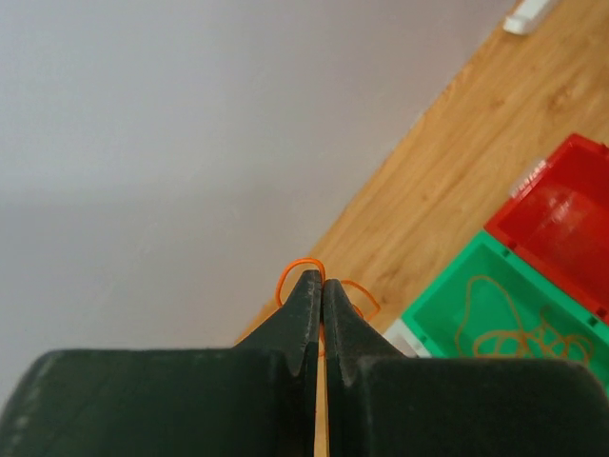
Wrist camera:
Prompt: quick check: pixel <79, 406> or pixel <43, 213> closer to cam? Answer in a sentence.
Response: Depth-wise, of pixel <79, 406> and pixel <43, 213>, the nearer is pixel <79, 406>.

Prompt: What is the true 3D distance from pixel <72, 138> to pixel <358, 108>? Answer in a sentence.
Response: The estimated distance from pixel <358, 108> to pixel <72, 138> is 12.7 inches.

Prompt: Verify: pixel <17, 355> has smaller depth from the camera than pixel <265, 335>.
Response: no

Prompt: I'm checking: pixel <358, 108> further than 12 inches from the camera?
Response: yes

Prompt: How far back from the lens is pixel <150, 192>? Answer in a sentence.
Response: In camera coordinates, pixel <150, 192> has a depth of 18.2 inches.

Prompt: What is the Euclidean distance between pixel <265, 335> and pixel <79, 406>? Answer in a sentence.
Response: The Euclidean distance from pixel <265, 335> to pixel <79, 406> measures 2.3 inches.

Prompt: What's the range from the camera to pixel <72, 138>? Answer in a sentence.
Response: Pixel <72, 138> lies at roughly 15.6 inches from the camera.

